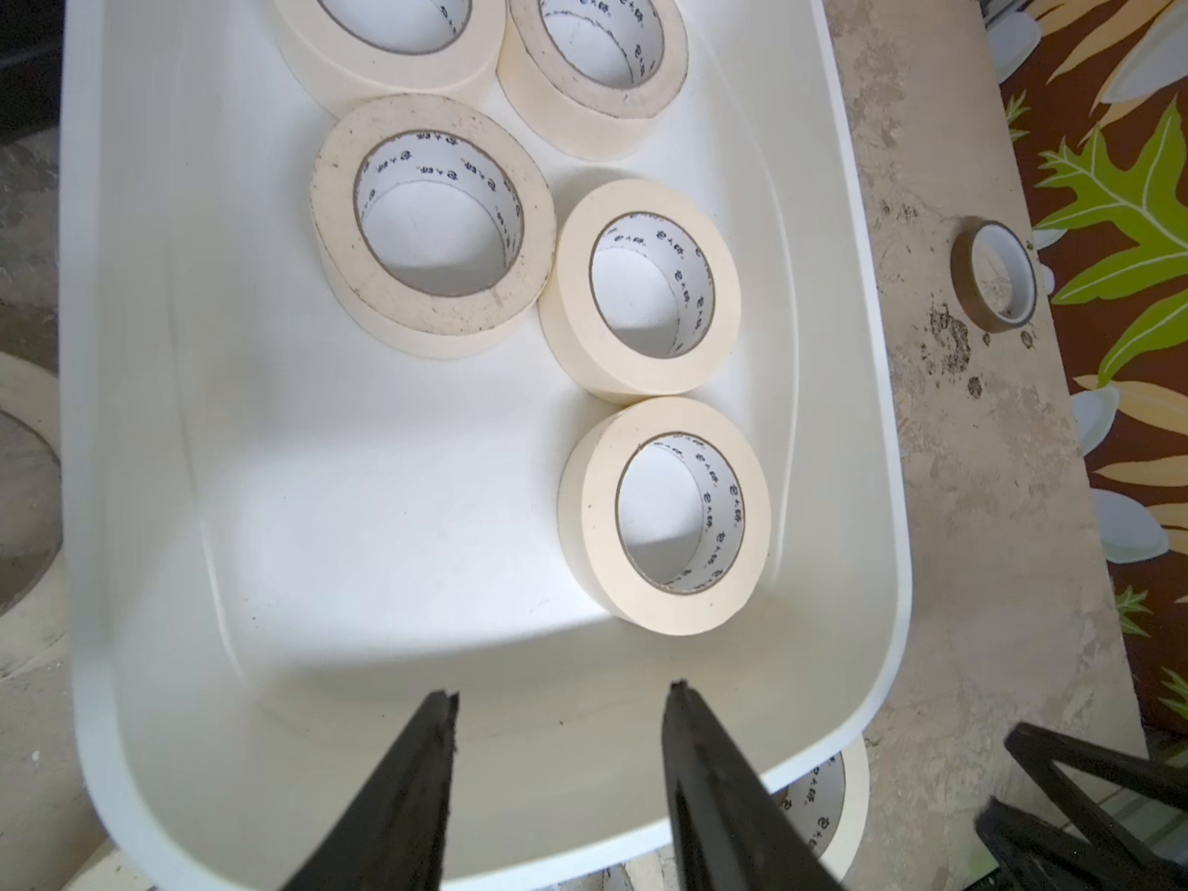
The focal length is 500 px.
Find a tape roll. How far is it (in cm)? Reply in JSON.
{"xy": [403, 140], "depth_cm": 24.4}
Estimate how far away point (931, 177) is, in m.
0.444
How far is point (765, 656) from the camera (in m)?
0.270
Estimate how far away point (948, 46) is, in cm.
48.4
